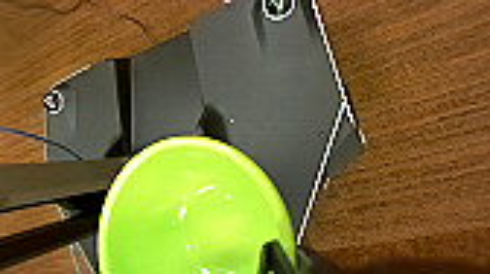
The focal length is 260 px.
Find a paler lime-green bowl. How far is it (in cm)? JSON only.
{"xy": [193, 211], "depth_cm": 16.6}
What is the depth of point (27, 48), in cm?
103.1
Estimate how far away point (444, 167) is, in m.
0.58
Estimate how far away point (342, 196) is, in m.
0.65
